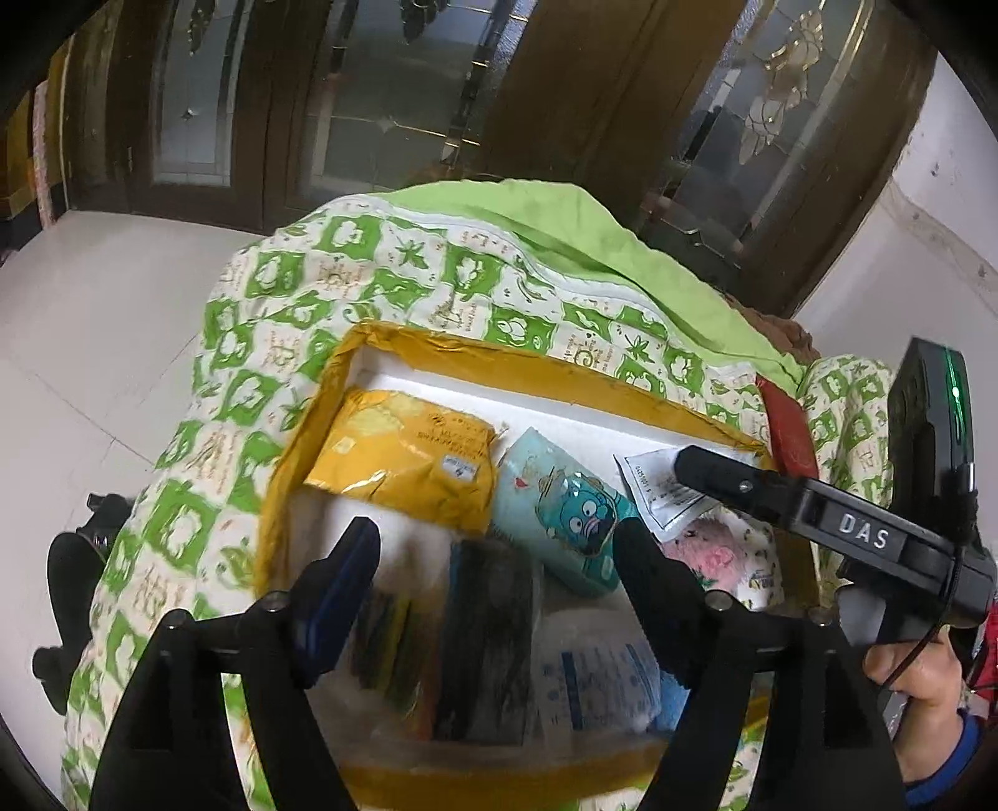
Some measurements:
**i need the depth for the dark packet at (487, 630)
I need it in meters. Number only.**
0.122

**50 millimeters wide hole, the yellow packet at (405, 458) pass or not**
no

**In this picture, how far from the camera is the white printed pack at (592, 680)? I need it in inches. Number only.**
4.6

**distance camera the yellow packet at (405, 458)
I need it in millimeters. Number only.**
139

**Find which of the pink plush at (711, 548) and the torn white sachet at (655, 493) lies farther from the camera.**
torn white sachet

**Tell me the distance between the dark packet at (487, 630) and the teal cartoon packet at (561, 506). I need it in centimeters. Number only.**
7.0

